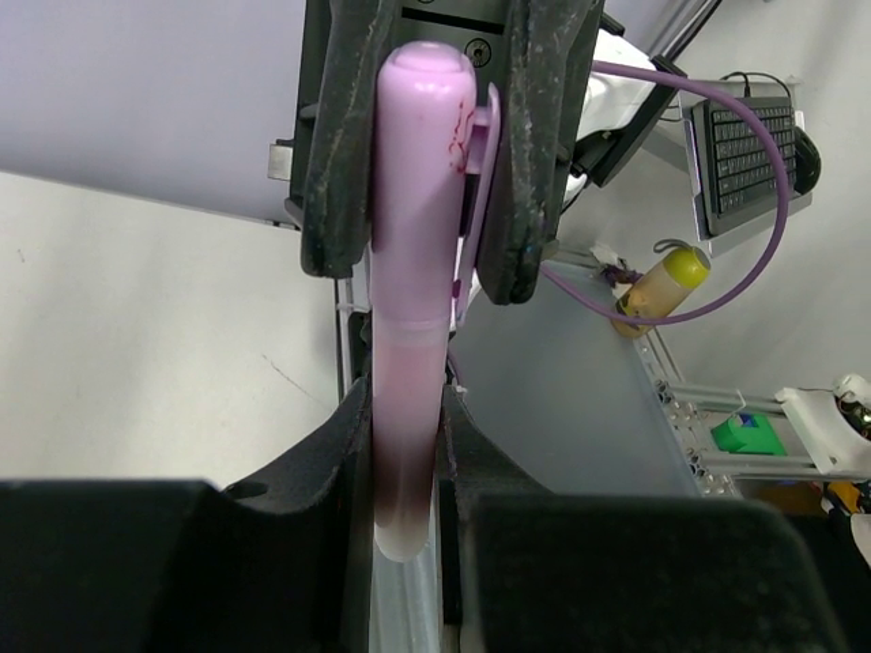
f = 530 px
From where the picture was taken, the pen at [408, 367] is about 10 cm away.
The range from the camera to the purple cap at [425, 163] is 8 cm.
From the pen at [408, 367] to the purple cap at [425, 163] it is 4 cm.
